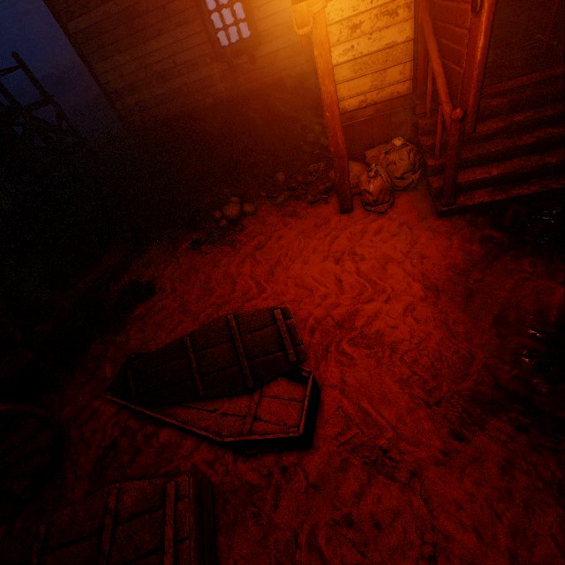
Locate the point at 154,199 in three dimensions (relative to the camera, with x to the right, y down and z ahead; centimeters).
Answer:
(-291, -187, 640)

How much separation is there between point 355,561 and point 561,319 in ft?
7.75

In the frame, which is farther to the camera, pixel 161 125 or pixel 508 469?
pixel 161 125

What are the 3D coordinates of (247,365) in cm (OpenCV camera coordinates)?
(-30, 70, 239)

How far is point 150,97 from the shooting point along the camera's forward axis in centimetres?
785

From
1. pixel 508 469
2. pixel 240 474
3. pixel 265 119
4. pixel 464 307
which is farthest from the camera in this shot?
pixel 265 119

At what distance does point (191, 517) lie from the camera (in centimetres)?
177

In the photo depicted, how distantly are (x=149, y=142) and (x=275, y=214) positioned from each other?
665 centimetres

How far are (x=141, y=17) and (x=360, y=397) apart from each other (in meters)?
9.30

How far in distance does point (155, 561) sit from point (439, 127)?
15.1ft

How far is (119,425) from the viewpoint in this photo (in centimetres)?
282

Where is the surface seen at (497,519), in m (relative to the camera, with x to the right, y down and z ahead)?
(1.25, 1.38, 1.64)

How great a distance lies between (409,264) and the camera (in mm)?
3119

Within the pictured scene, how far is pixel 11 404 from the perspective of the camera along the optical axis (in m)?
2.31

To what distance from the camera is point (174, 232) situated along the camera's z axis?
533 cm

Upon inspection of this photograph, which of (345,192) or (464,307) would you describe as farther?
(345,192)

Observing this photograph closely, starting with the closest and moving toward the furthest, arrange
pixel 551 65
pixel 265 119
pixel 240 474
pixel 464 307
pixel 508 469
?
pixel 508 469 < pixel 240 474 < pixel 464 307 < pixel 551 65 < pixel 265 119

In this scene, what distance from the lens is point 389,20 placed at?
3477mm

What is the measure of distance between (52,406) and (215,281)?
7.66ft

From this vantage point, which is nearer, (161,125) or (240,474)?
(240,474)

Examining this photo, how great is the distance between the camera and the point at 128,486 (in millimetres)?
1986

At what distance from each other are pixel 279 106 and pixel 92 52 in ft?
16.1

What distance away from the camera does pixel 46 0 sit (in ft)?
21.5
